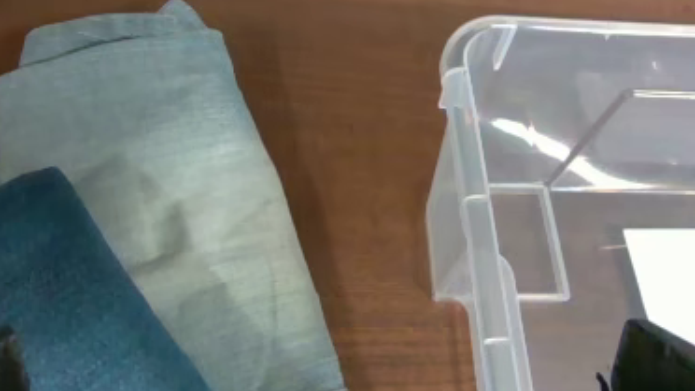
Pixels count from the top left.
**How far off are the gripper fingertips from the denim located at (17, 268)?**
18.5 cm.

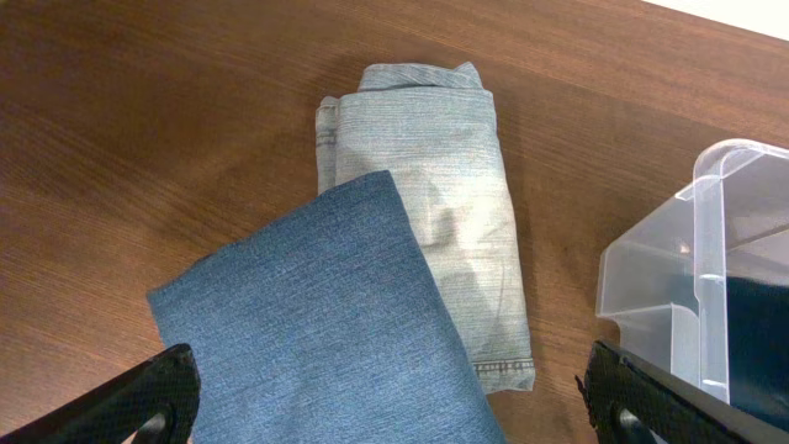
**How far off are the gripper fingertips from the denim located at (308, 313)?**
14.4 cm.

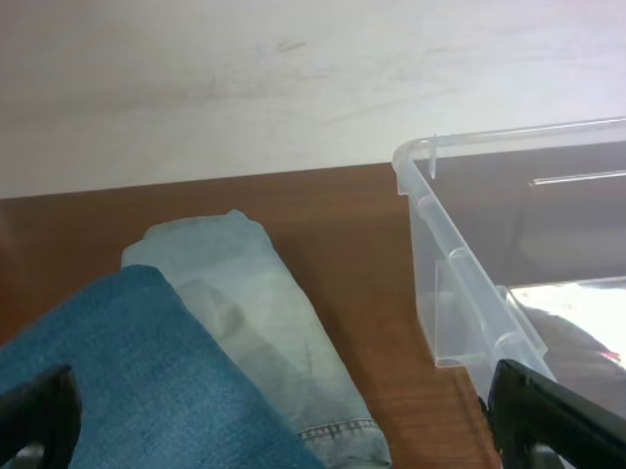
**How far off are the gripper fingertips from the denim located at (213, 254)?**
26.3 cm.

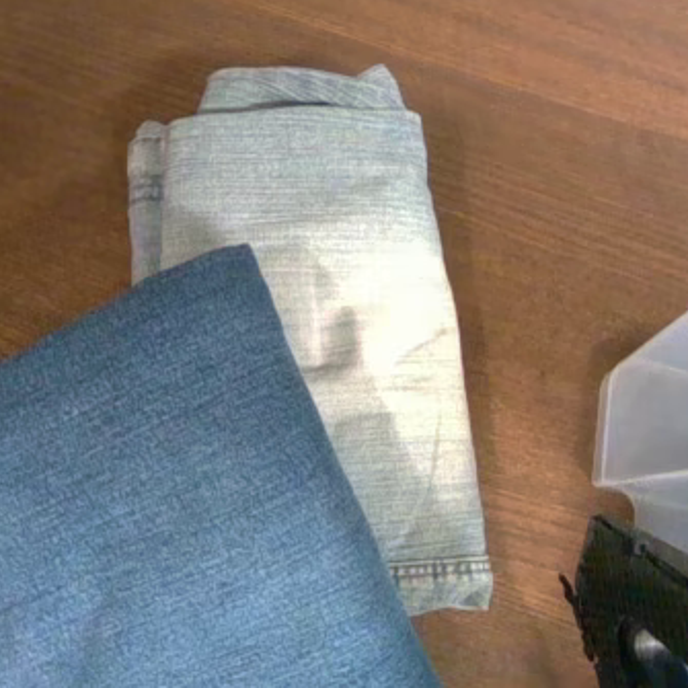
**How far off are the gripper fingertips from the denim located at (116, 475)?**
14.5 cm.

